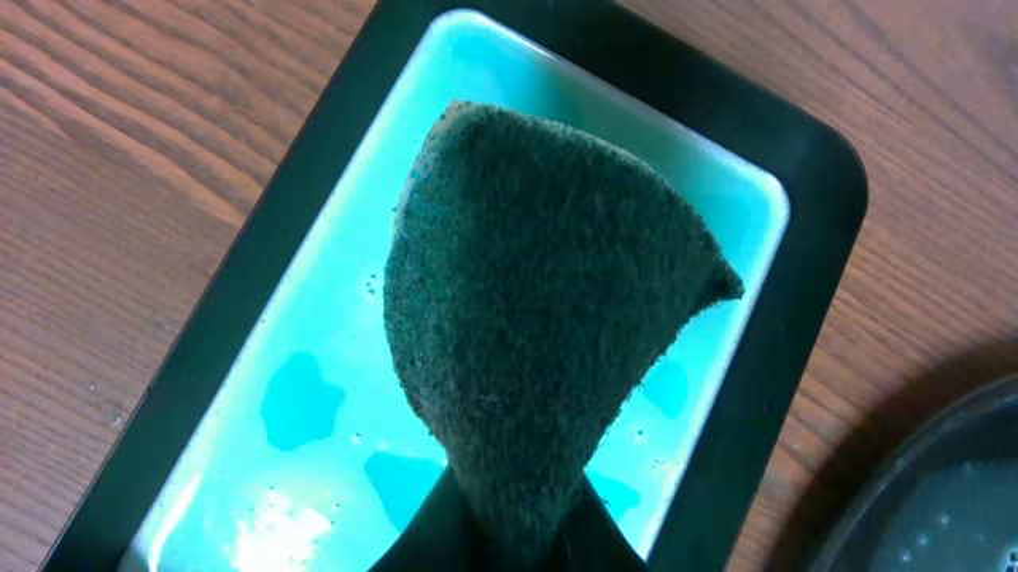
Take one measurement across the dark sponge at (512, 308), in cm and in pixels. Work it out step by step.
True size ~ 4.9 cm
Opposite edges: (426, 423), (629, 154)
Apparent size = sqrt((629 - 426)**2 + (423 - 154)**2) = 337 px
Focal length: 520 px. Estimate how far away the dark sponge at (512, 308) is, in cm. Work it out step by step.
Depth = focal length * true size / apparent size = 520 * 4.9 / 337 = 7.6 cm
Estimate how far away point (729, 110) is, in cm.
20.0
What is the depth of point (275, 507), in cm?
18.5
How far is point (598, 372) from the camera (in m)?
0.07
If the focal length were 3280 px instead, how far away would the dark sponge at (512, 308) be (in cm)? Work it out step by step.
Depth = focal length * true size / apparent size = 3280 * 4.9 / 337 = 47.7 cm
